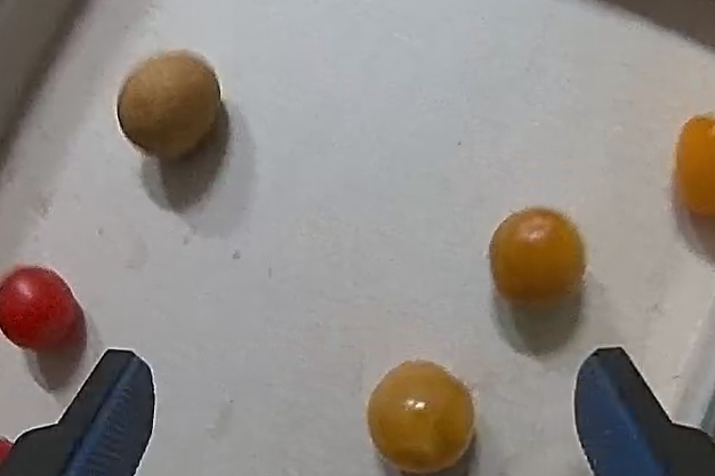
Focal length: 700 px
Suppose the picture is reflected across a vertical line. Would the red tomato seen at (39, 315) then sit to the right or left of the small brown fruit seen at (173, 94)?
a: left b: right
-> b
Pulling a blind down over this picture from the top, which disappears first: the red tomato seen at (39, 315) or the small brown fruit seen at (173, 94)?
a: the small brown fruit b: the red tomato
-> a
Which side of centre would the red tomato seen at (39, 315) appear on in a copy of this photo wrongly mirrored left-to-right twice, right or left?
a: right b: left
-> b
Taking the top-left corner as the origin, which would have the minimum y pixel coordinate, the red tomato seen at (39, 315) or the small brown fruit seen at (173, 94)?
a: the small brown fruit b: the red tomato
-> a
